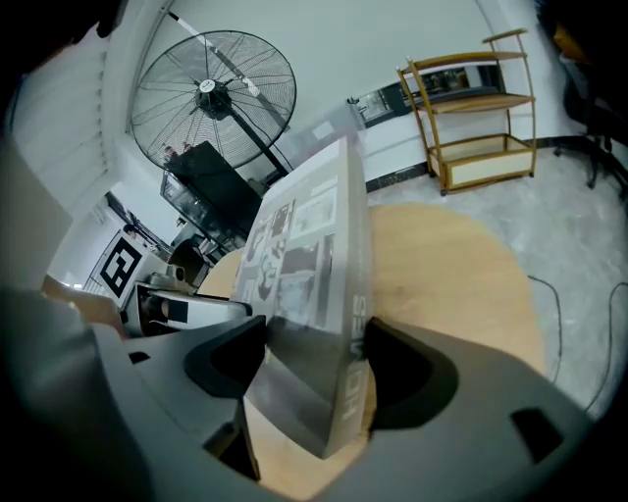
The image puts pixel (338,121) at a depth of 591 mm.
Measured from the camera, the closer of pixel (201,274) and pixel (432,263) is pixel (432,263).
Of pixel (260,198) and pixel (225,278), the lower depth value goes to pixel (225,278).
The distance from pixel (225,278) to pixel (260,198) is 817 mm.
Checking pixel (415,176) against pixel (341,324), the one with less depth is pixel (341,324).
